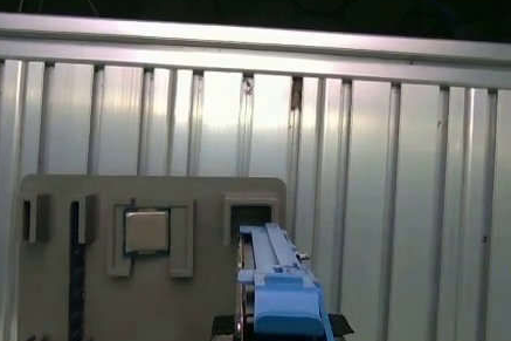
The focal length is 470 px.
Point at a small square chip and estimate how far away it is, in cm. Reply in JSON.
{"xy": [147, 232], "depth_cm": 35.2}
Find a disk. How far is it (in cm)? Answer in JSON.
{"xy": [281, 329], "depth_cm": 12.0}
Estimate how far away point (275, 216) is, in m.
0.346
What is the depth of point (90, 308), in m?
0.359
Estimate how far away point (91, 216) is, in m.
0.352
